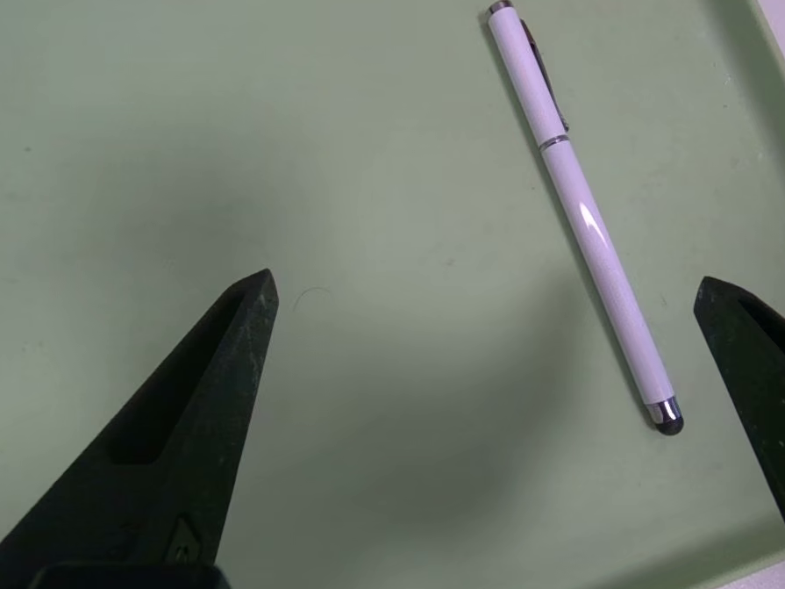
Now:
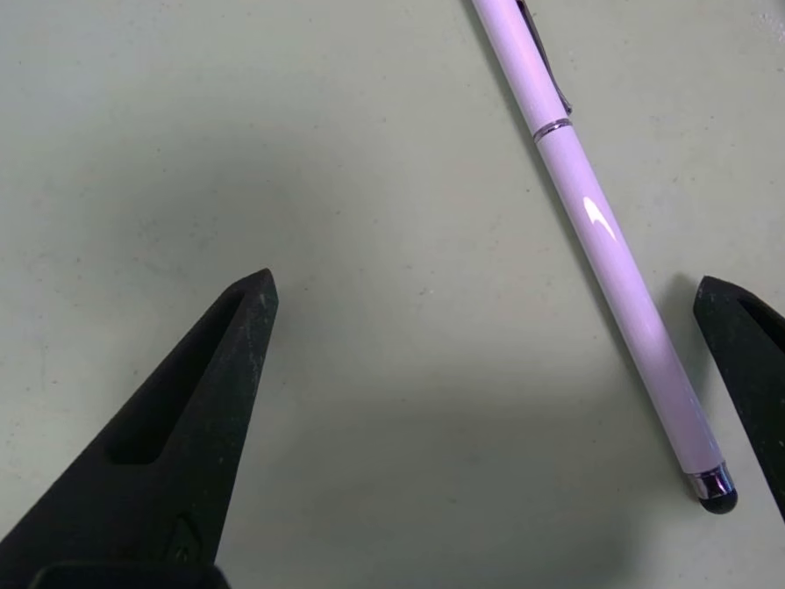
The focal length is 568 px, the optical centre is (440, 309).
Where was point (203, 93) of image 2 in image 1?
[278, 99]
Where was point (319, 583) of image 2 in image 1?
[362, 488]
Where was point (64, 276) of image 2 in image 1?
[158, 240]
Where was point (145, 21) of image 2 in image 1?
[231, 39]
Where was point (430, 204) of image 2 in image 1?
[457, 196]
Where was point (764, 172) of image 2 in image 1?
[711, 182]
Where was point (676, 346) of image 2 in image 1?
[644, 312]
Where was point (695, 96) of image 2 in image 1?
[662, 122]
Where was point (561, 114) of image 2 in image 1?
[561, 131]
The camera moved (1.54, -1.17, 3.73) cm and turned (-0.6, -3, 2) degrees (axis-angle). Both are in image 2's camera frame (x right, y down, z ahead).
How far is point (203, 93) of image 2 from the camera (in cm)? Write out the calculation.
Match in image 1: (278, 99)
Lens distortion: small
With the camera's turn undone = (278, 99) rotated by (0.6, 3, -2) degrees = (302, 100)
Parallax in x = 302 − 203 = 99 px
Pixels from centre = 302 − 440 = -138 px
Depth = (focal length × move right − pixels from centre × move ahead) ÷ parallax = (568 × 1.54 − (-138) × 3.73) ÷ 99 = (874.72 − (-514.74)) ÷ 99 = 1389.46 ÷ 99 = 14.0 cm
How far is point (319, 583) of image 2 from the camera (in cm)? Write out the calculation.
Match in image 1: (362, 488)
Lens distortion: small
With the camera's turn undone = (362, 488) rotated by (0.6, 3, -2) degrees = (398, 483)
Parallax in y = 483 − 583 = -100 px
Pixels from centre = 483 − 309 = 174 px
Depth = (focal length × move down − pixels from centre × move ahead) ÷ parallax = (568 × (-1.17) − 174 × 3.73) ÷ (-100) = (-664.56 − 649.02) ÷ (-100) = -1313.58 ÷ (-100) = 13.1 cm
